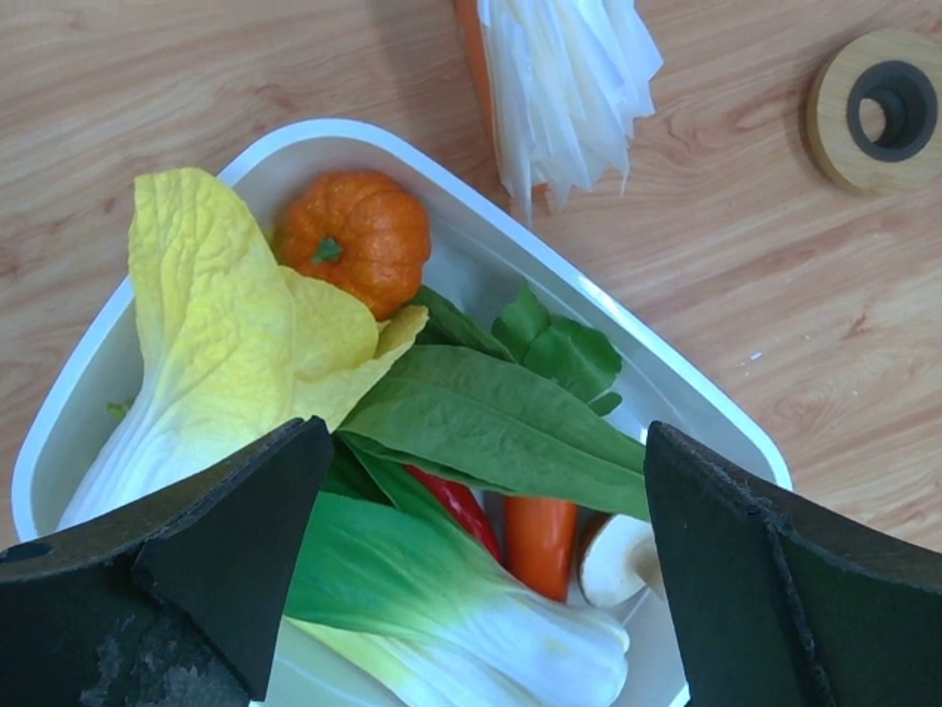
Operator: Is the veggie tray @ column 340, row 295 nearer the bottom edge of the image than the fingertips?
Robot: no
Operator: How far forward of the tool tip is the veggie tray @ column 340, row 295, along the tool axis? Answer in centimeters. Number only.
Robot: 11.0
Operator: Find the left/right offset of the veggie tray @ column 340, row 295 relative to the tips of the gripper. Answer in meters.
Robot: left: 0.059
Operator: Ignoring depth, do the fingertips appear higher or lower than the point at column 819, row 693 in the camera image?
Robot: higher
